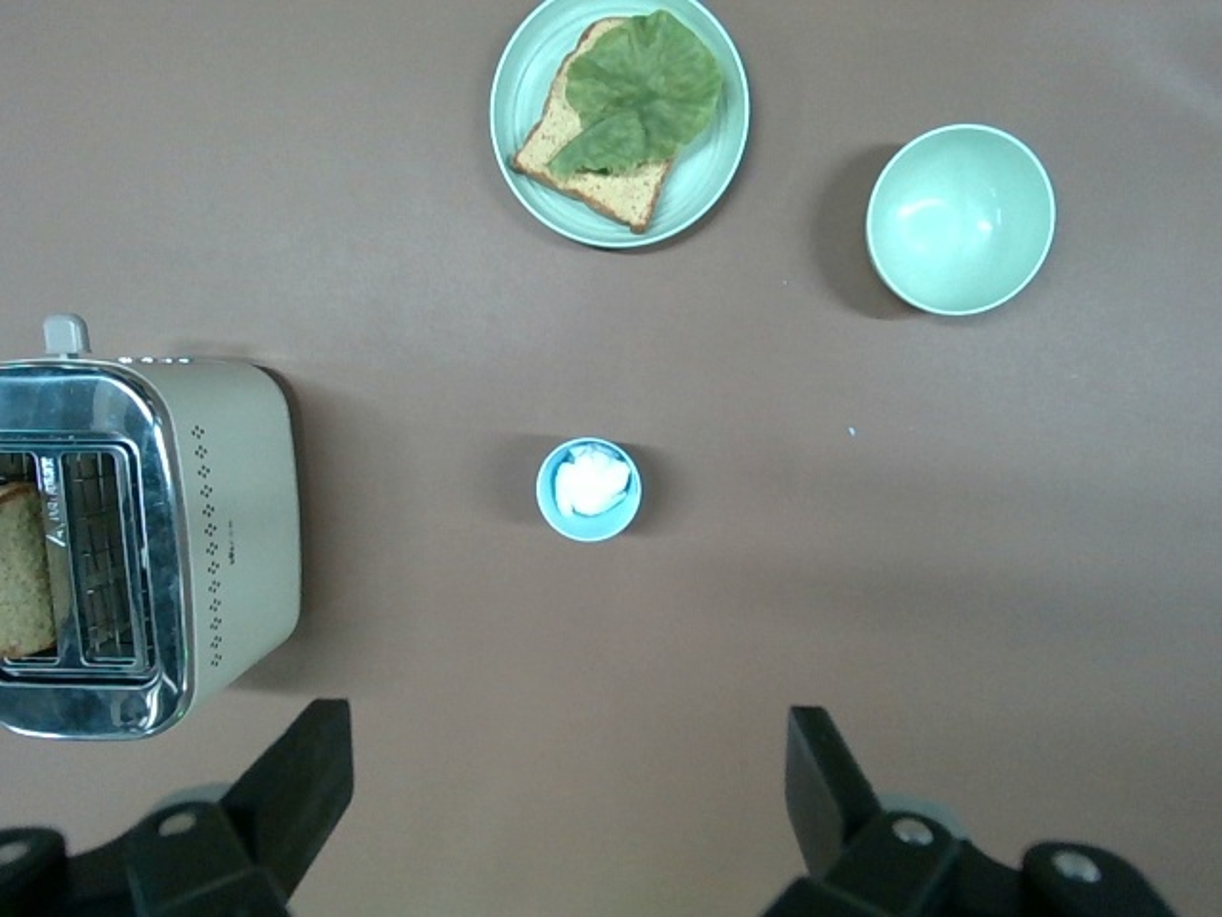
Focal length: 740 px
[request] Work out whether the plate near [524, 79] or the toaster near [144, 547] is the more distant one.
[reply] the plate
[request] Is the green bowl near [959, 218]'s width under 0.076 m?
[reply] no
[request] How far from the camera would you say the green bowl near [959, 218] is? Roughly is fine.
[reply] 0.58 m
